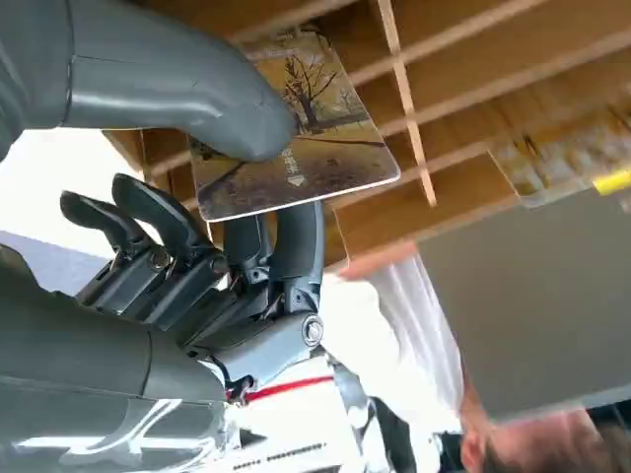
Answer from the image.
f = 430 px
Question: Would you say the spot at pixel <370, 66> lies more than 30cm from where the camera is? Yes or no?
Answer: no

Question: How far is the spot at pixel <518, 334> to the spot at pixel <589, 36>? In centimeters, please.
Answer: 21.4cm

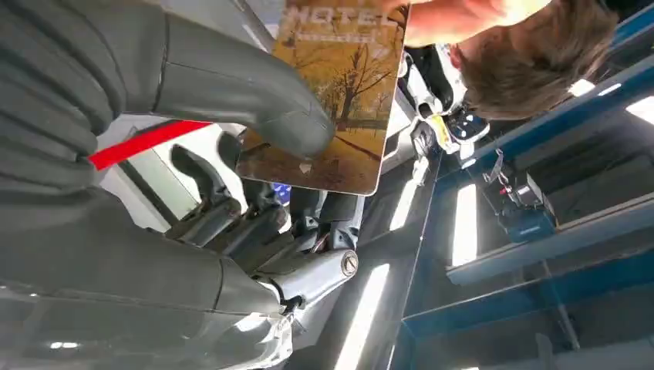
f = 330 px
Question: Would you say the spot at pixel <568, 112> lies more than 200cm from where the camera is? Yes or no?
Answer: yes

Question: How far is the spot at pixel <500, 309> to the spot at pixel <558, 150>? In centimeters, please.
Answer: 184.9cm

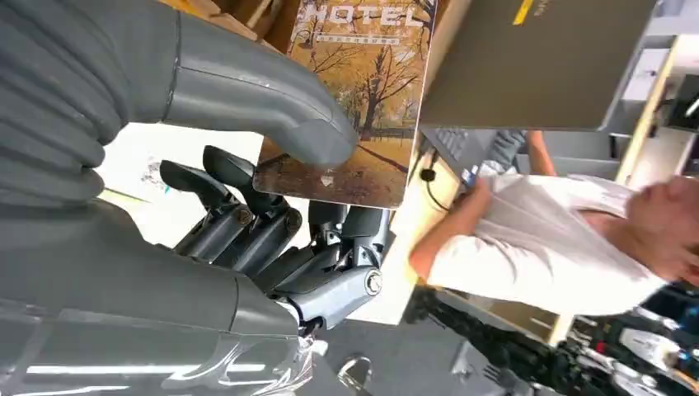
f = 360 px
Question: Would you say the spot at pixel <507, 116> lies more than 56cm from where the camera is? Yes or no?
Answer: no

Question: How far is the spot at pixel <166, 218> to the spot at pixel <593, 61>? In centimeters, please.
Answer: 41.0cm

